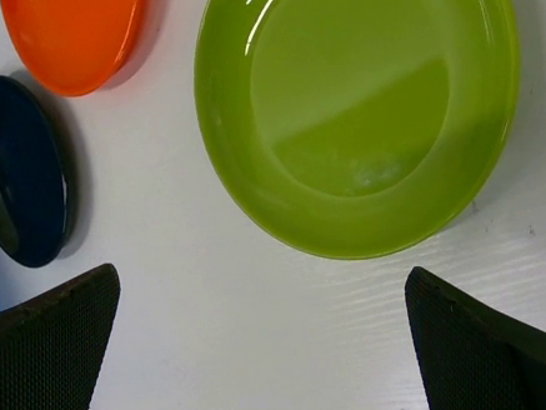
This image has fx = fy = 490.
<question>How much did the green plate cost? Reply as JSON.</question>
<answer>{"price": null, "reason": "The price can't be told from the photo."}</answer>
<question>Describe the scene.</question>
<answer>A shiny green plate lies on a white surface, with an orange dish and a dark blue dish partly in view at the left. Two black textured gripper fingers reach in from the bottom corners.</answer>
<question>At what distance from the camera does the point seen at (19,168) appear? A rough figure will do.</question>
<answer>391 mm</answer>
<question>What's the depth of the surface at (305,329) in this frame? A rough figure will do.</question>
<answer>259 mm</answer>
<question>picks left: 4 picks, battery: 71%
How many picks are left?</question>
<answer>There are 4 picks left.</answer>
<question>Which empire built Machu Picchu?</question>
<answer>Machu Picchu was built by the Inca Empire.</answer>
<question>What's the depth of the lime green plate seen at (356,80) in this frame? A rough figure will do.</question>
<answer>210 mm</answer>
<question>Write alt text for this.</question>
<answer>Green, orange and dark blue dishes on a white surface, seen between two black gripper fingers.</answer>
